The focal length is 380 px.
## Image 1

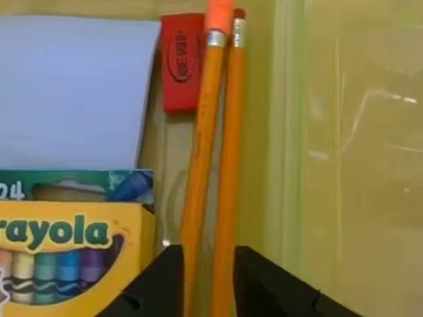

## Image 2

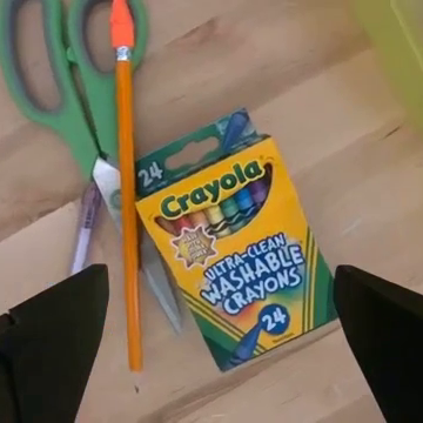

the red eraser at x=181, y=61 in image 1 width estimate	1.7cm
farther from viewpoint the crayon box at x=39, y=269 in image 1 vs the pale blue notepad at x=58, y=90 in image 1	The pale blue notepad
